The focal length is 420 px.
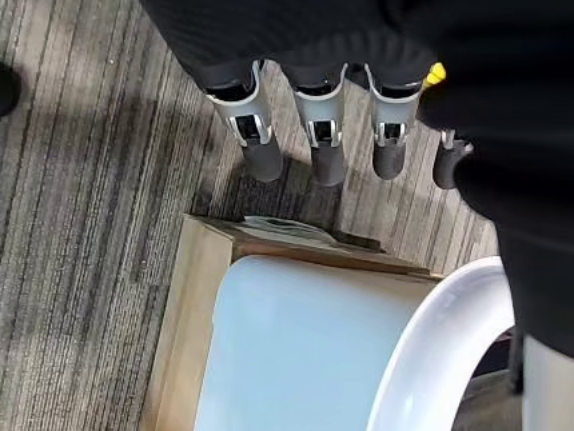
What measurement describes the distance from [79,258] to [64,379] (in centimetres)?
15.2

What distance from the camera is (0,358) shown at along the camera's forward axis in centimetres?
51.3

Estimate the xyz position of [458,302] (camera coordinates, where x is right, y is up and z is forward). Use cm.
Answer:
(6.3, -3.2, 14.5)

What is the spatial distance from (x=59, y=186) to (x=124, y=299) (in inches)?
5.97

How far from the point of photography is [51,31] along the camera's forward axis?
51.1cm

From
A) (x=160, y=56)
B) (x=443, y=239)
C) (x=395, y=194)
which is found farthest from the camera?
(x=443, y=239)

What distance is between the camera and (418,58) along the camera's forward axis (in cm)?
9.9

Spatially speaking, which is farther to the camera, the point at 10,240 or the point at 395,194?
the point at 395,194

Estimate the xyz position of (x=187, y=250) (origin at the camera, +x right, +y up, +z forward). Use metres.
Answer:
(-0.119, -0.044, 0.535)

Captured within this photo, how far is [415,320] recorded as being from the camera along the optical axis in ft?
0.477

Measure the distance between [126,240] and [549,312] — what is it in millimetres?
553

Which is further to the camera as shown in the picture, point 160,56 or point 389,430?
point 160,56

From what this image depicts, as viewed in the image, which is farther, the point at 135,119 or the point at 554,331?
the point at 135,119

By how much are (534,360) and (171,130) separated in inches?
21.73

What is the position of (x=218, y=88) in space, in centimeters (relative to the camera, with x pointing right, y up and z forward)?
(-2.0, 3.8, 13.7)

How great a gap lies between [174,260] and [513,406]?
17.53 inches

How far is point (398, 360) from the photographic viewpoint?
0.470 feet

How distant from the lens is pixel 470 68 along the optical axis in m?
0.058

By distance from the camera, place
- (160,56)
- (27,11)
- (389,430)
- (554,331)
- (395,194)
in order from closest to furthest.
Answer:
(554,331)
(389,430)
(27,11)
(160,56)
(395,194)

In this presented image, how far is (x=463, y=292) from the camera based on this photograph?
0.482 ft

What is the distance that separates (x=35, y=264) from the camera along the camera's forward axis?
522mm

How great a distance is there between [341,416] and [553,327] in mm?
174

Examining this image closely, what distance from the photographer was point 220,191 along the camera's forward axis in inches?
23.80
